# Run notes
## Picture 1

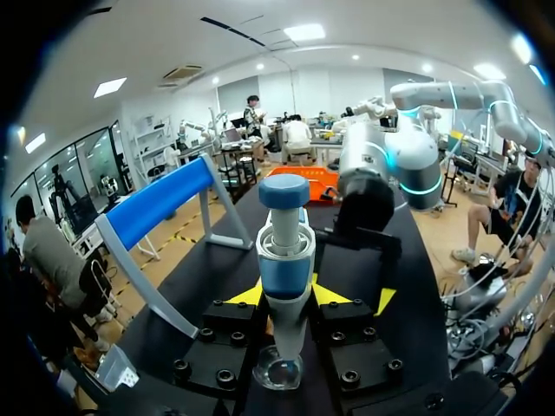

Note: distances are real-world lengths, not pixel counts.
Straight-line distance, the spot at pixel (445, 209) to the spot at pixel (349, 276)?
2.466 metres
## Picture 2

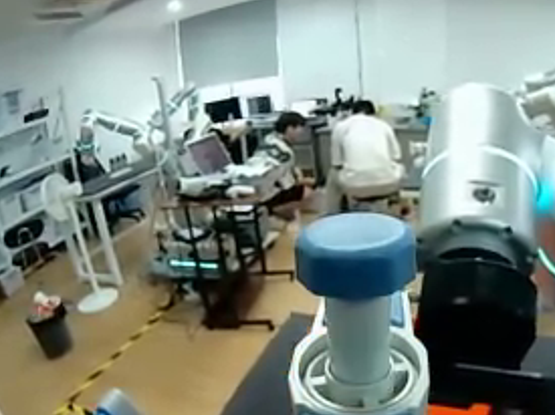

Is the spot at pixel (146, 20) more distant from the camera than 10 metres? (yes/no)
no
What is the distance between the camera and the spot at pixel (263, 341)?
2.129 metres
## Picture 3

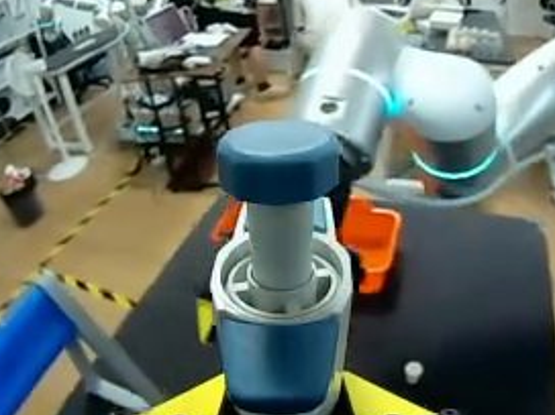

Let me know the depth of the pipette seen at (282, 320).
0.079 metres
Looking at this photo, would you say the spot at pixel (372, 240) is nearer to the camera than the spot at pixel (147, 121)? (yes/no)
yes
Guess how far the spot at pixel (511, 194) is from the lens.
2.024 metres
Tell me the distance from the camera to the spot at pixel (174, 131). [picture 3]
2.720 metres
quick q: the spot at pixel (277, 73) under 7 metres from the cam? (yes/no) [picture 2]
yes
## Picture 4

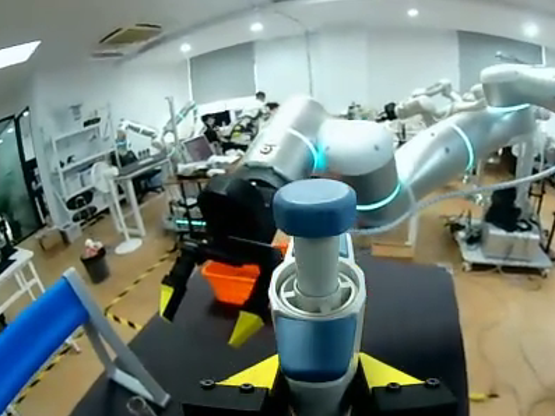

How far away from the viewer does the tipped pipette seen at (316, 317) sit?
0.075 metres
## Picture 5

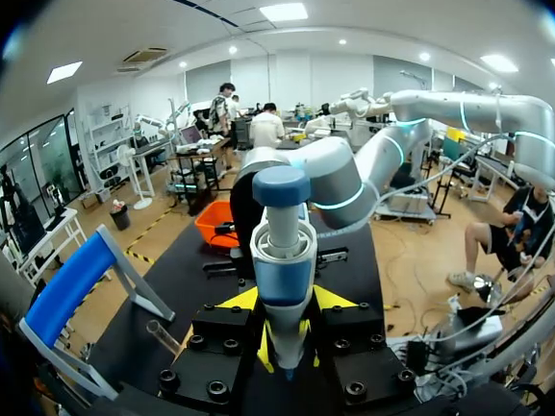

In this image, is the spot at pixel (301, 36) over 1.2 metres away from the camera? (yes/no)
yes
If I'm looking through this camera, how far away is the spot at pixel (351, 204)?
0.324 metres
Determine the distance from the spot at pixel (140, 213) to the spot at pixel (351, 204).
2.956 metres
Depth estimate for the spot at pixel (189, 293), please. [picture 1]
0.377 metres
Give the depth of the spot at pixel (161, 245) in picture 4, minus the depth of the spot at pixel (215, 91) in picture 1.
-2.081 metres
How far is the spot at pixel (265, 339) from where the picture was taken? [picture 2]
2.143 metres
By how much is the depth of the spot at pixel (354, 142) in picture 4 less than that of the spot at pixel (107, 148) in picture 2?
4.182 metres
